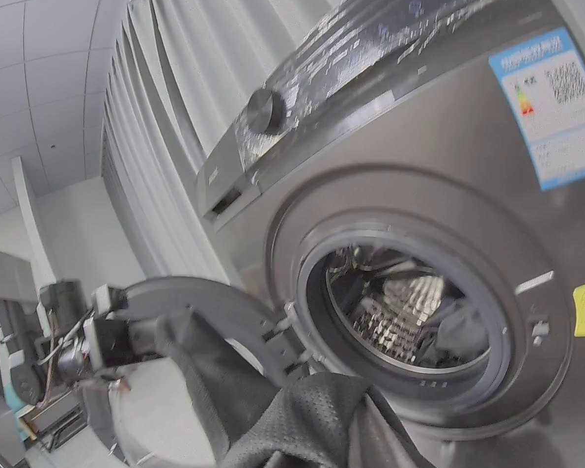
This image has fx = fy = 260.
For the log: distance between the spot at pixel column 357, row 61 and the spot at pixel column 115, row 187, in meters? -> Roughly 4.052 m.
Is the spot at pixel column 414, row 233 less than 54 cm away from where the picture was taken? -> Yes.
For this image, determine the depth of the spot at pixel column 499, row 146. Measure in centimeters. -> 15.5 cm.
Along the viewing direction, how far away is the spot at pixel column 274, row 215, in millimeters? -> Estimated at 381 mm.
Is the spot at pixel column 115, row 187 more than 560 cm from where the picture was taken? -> No.
